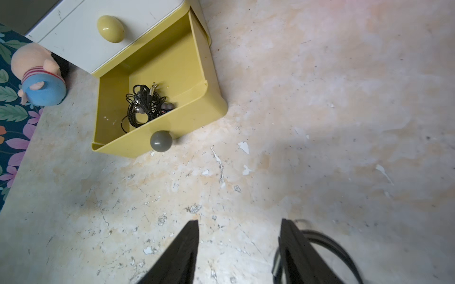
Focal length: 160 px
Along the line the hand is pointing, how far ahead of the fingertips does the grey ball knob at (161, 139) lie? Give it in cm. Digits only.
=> 12.9
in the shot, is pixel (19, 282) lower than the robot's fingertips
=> yes
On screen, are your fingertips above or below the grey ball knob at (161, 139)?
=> below
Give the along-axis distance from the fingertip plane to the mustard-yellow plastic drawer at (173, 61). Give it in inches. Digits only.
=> 10.6
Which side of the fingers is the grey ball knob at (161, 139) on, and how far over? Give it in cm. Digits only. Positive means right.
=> -10.0
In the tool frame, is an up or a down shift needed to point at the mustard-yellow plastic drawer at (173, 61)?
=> up
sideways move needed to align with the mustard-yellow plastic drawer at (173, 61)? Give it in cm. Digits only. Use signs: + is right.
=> -12.1
